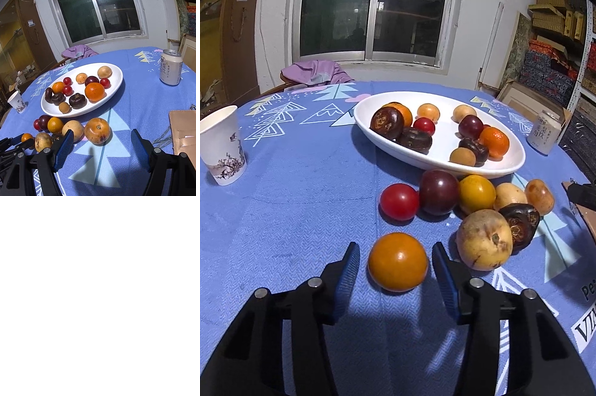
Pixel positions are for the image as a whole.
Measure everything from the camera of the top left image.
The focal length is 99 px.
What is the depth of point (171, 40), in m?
0.858
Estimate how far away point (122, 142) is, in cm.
15.7
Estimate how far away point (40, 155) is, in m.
0.063
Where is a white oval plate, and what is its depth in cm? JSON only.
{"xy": [78, 112], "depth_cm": 18.3}
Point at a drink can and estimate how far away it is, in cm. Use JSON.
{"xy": [171, 68], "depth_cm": 18.7}
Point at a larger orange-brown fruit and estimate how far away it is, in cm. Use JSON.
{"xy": [96, 130], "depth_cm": 15.1}
